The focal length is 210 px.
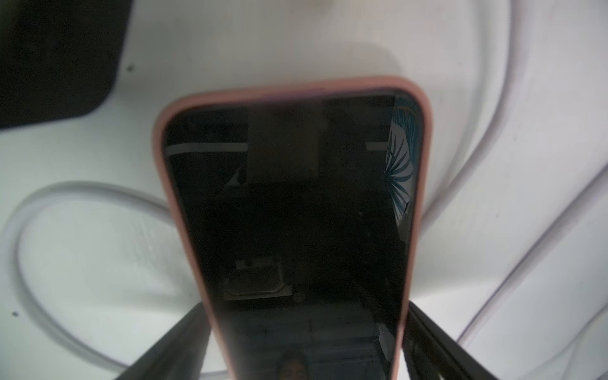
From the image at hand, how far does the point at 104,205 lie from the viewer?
2.80 inches

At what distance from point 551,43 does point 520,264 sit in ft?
0.270

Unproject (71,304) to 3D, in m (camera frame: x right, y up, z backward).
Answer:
(-0.096, -0.045, -0.088)

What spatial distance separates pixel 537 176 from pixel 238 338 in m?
0.125

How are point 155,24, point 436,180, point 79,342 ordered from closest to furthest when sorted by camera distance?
point 155,24, point 436,180, point 79,342

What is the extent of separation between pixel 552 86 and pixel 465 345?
122 mm

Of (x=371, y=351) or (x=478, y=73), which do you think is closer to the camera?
(x=478, y=73)

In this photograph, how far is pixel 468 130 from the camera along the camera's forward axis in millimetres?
68

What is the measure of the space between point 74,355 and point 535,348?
0.243m

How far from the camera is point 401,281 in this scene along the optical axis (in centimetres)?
7.6

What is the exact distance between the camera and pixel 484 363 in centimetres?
12.5

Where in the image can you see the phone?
[296,197]

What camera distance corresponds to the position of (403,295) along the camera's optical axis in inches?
3.06

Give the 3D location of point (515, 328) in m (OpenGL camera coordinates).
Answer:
(0.113, -0.070, -0.113)

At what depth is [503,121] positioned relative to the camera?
0.222ft

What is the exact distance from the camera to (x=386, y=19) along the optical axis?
0.055 meters

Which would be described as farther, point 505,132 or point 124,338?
point 124,338

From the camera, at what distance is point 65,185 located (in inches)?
2.66
